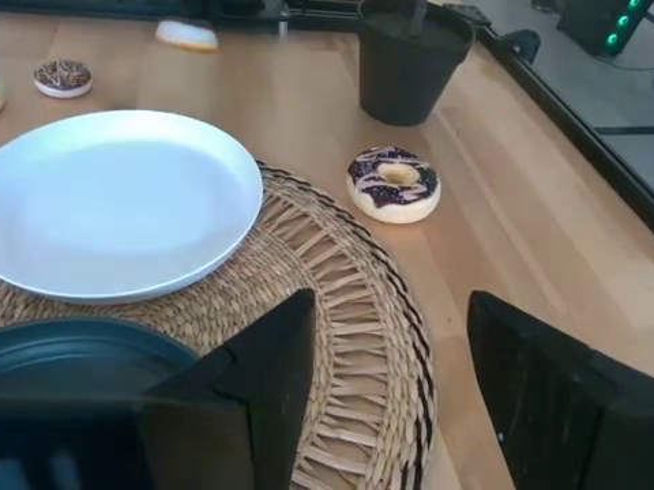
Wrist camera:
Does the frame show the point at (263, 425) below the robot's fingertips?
Yes.
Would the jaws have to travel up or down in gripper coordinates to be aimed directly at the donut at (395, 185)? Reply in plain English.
For pointing at the donut at (395, 185), the required vertical shift in gripper coordinates is down.
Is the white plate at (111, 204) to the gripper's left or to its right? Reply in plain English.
Measured against the claw, the white plate at (111, 204) lies left.
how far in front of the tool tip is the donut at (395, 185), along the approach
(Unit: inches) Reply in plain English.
Ignoring sideways offset, the donut at (395, 185) is ahead of the fingertips along the approach axis by 10.7in.
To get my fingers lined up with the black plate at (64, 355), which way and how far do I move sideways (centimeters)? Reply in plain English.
The lateral offset of the black plate at (64, 355) from the gripper fingertips is 16.5cm left.
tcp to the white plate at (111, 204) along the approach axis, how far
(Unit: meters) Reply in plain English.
Along the tool axis, the white plate at (111, 204) sits beyond the tool tip by 0.227m.
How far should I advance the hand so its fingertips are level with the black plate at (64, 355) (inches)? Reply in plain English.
Looking down the gripper's axis, the fingertips are behind the black plate at (64, 355) by 4.0in.
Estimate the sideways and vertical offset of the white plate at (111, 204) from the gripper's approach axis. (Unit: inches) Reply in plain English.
The sideways and vertical offset from the gripper's axis to the white plate at (111, 204) is 7.7in left and 1.3in down.
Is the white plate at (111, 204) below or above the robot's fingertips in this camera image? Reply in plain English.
In the camera image, the white plate at (111, 204) is above the robot's fingertips.
